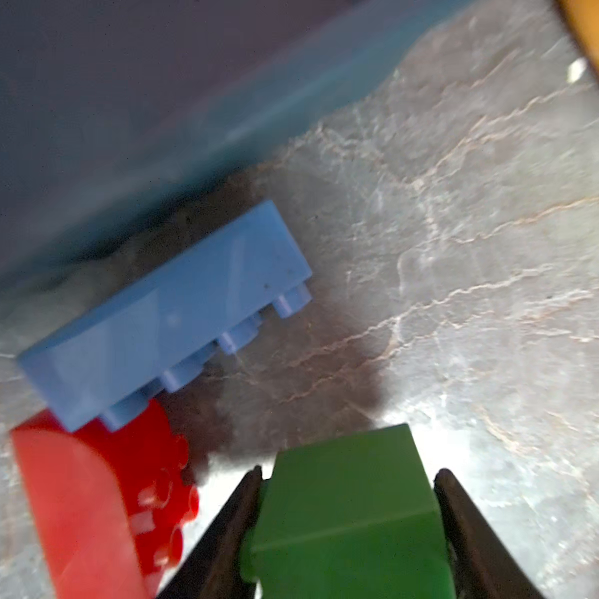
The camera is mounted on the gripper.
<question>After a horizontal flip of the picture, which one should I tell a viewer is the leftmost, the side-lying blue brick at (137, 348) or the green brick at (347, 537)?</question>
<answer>the green brick</answer>
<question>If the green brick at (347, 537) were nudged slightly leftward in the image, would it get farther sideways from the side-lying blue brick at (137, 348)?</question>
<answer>no</answer>
